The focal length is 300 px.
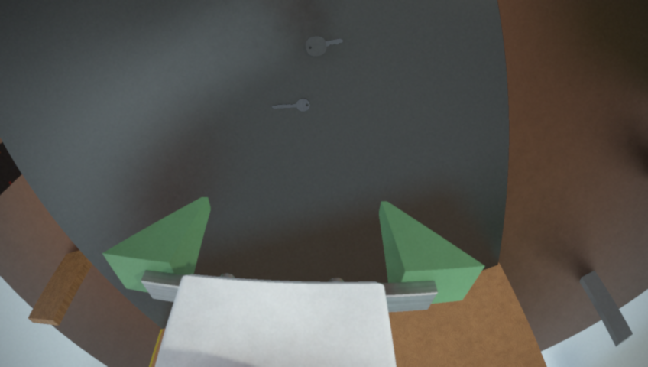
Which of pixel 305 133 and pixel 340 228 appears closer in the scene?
pixel 305 133

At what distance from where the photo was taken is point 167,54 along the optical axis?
1.138 ft

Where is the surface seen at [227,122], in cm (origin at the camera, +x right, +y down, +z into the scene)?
(-13.9, -8.7, 41.0)

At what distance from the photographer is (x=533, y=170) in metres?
1.331

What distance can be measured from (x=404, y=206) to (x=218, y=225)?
334 millimetres

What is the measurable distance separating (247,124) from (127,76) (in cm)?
20.3

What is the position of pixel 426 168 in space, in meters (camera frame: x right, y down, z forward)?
(0.164, -0.024, 0.459)

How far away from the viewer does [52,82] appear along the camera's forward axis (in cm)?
34.3

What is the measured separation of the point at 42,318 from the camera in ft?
3.643

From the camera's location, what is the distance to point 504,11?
905 mm

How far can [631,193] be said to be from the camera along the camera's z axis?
146.4cm

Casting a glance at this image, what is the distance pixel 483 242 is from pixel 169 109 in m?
0.636

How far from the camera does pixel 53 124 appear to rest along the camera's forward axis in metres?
0.386

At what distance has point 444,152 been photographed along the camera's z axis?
44.3 centimetres

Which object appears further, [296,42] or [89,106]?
[89,106]

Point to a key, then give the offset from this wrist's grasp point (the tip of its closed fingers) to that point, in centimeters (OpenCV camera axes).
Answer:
(299, 105), offset (-1.9, -11.6, 25.8)

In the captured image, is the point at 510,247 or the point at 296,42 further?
the point at 510,247

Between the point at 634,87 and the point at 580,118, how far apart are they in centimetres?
54.2
